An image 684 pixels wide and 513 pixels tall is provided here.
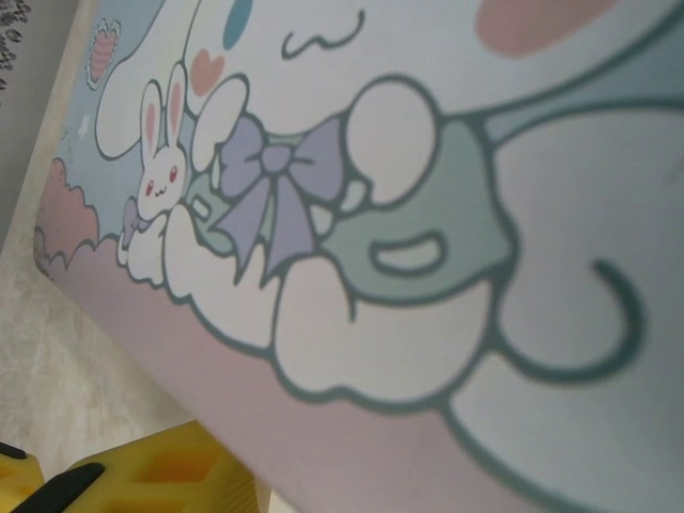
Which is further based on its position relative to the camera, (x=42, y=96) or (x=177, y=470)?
(x=42, y=96)

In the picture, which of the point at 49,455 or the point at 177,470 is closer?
the point at 177,470

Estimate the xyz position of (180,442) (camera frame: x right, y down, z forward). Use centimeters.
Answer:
(-2.8, 3.1, 7.2)

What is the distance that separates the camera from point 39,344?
12.68 inches

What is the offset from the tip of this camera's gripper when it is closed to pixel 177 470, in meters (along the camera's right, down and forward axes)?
(-0.029, 0.001, -0.021)

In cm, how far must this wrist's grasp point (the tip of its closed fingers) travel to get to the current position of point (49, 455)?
26.4

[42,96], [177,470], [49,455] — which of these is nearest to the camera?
[177,470]

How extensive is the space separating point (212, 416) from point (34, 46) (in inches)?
24.56

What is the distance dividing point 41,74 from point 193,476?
0.62 m

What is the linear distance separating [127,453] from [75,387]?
234 millimetres

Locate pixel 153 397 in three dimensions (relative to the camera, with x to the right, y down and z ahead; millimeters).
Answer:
(-88, 63, 194)

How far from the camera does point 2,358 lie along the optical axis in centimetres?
38.5

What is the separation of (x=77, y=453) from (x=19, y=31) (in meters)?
0.52

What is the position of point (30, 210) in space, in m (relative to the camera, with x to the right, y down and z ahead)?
(-0.325, -0.053, 0.434)

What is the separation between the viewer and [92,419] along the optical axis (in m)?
0.23

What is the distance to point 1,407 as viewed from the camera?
351 millimetres

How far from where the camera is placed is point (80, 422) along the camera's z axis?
24.1 cm

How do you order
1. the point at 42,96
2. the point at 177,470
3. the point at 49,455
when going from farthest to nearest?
the point at 42,96
the point at 49,455
the point at 177,470

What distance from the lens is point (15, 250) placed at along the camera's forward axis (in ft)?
1.44

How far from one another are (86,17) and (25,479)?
490 millimetres

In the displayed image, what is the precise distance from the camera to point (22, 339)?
0.35m

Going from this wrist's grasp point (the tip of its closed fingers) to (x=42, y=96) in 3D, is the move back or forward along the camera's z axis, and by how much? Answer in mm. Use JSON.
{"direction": "forward", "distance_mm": 421}

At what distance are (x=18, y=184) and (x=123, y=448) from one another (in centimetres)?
59.2

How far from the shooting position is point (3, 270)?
45.8cm

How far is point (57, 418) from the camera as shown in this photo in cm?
26.6
